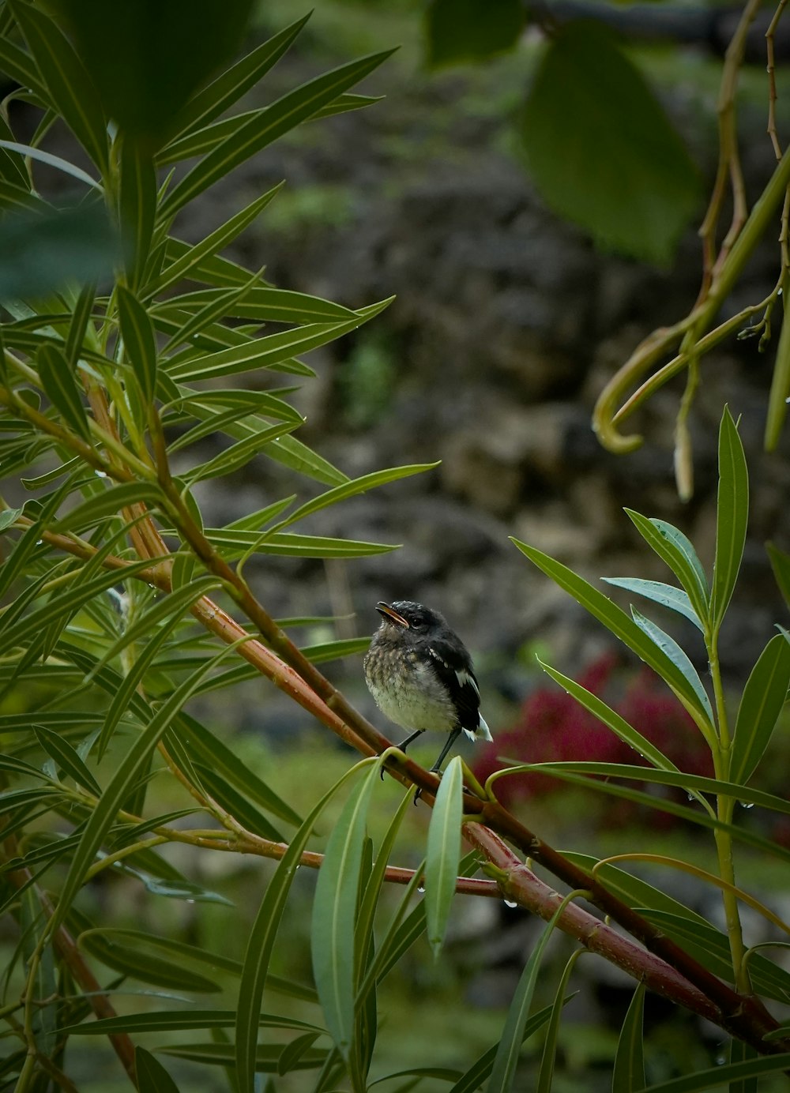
What width must the gripper clear to close on the small bird, in cm? Number only.
5.0

Say the depth of the small bird. (Unit: cm) Number only.
69.0

